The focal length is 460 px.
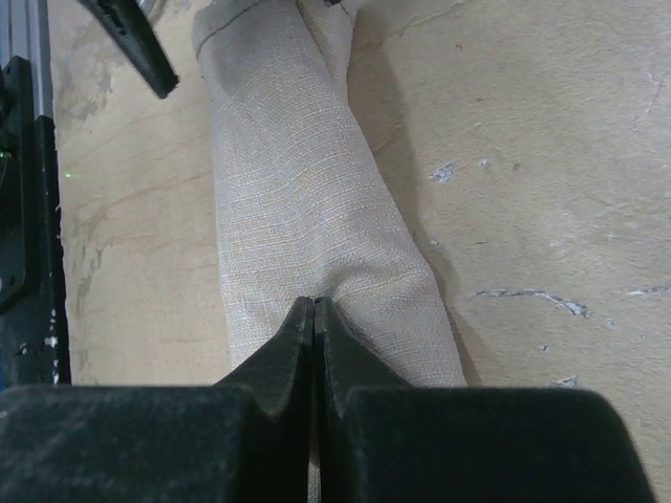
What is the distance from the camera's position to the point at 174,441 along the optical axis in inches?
1.22

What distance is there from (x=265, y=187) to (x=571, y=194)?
9.8 centimetres

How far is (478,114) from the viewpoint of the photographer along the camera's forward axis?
0.473 feet

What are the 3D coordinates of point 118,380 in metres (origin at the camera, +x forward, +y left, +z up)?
(0.219, 0.107, -0.064)

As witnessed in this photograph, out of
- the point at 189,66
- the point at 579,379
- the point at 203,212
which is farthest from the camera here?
the point at 189,66

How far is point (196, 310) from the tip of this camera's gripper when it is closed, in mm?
73

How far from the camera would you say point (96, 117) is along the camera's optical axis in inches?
10.99

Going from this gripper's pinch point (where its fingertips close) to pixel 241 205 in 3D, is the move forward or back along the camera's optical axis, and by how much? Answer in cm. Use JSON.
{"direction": "forward", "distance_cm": 2.2}

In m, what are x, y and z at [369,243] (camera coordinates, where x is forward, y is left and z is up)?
(0.143, -0.010, 0.002)

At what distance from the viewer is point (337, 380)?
0.261 ft

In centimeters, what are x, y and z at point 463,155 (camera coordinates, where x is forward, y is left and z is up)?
(14.5, -4.0, 3.0)

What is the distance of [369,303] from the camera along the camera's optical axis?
138 millimetres

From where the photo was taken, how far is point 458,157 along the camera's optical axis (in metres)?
0.146

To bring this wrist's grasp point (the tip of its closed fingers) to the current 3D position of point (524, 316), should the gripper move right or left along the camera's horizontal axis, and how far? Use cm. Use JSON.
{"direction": "right", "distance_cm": 5.9}

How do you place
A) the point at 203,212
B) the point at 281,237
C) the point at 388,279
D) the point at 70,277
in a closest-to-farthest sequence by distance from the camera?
the point at 388,279
the point at 281,237
the point at 203,212
the point at 70,277

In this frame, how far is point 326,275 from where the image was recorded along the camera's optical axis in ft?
0.484

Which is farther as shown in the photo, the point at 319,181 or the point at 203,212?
the point at 203,212

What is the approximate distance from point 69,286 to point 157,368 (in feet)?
0.326

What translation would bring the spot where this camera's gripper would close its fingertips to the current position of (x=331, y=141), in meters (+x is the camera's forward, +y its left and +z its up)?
(0.005, -0.006, 0.054)

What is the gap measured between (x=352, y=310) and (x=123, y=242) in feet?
0.513

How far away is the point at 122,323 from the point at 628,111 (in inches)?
8.86

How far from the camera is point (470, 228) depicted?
13.9 cm

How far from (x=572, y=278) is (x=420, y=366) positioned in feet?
0.153

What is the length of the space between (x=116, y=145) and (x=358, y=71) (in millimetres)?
161

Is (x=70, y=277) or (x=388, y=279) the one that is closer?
(x=388, y=279)

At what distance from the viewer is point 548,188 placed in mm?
129

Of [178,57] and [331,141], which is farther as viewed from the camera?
[178,57]
